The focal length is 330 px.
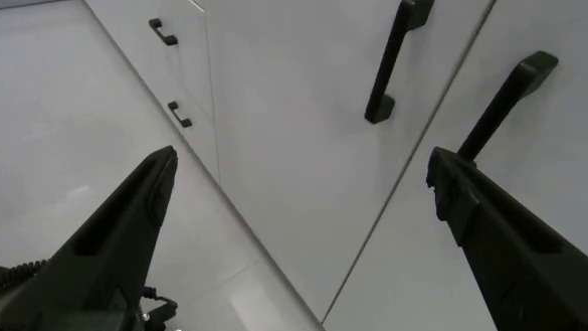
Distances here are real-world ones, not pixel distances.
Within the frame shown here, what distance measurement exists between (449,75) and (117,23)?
3.876ft

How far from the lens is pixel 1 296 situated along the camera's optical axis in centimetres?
48.4

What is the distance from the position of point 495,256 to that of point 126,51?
128.9 cm

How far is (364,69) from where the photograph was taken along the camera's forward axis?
0.271m

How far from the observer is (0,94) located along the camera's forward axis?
1099 mm

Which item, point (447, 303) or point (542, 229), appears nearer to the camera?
point (542, 229)

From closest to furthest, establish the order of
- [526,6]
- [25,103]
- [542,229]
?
[542,229]
[526,6]
[25,103]

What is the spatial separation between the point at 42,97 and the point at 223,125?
908 mm

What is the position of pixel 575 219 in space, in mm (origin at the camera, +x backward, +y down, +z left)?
(-182, 29, -152)

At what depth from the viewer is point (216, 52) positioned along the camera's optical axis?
0.513 meters

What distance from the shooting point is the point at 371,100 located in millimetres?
250

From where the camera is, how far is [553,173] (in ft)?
0.598

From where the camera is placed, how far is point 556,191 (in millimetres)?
184

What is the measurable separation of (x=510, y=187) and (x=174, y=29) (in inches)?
25.16

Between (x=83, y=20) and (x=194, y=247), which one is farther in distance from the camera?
(x=83, y=20)

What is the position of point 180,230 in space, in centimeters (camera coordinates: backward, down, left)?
(-82.5, 16.7, 29.3)

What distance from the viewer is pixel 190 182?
920mm

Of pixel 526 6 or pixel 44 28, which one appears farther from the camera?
pixel 44 28

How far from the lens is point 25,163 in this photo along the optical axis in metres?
0.923

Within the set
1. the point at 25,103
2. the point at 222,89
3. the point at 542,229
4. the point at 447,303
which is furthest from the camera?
the point at 25,103

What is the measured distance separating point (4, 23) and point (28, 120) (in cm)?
69.8

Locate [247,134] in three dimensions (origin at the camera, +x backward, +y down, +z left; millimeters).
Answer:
(-535, -51, 78)

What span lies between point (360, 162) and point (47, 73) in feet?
4.448
